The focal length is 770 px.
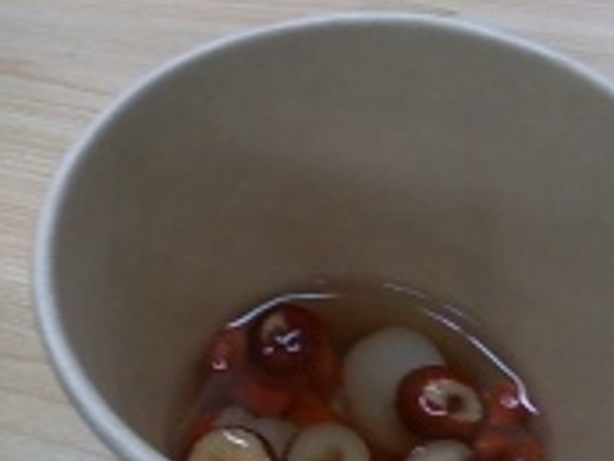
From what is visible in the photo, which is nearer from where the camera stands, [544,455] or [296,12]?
[544,455]

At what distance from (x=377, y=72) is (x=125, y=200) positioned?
40 millimetres

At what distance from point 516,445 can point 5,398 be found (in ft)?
0.343

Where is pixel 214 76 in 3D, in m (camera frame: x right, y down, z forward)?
(-0.013, -0.021, 0.106)

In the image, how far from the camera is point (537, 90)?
105 mm

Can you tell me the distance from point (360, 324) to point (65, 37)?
16.5 centimetres

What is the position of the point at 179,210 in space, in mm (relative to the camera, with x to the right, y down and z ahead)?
(-19, -3, 114)

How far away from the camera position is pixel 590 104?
0.330ft

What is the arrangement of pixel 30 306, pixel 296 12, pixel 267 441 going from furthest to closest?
1. pixel 296 12
2. pixel 30 306
3. pixel 267 441

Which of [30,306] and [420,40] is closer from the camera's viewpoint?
[420,40]

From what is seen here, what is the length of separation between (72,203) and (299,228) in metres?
0.049

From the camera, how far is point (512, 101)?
10.9cm

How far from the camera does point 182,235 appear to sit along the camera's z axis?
117 mm

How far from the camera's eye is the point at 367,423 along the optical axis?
127 mm

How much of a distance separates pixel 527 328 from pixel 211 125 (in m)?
0.059

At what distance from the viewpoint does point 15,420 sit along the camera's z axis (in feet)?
0.513

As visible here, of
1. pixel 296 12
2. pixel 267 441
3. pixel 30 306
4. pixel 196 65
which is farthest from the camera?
pixel 296 12

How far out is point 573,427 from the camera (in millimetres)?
114

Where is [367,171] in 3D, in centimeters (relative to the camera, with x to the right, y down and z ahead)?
(0.9, -0.9, 12.4)

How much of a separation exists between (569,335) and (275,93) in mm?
56

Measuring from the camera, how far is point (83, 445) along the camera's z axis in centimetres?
15.3

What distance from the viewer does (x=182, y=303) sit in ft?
0.406
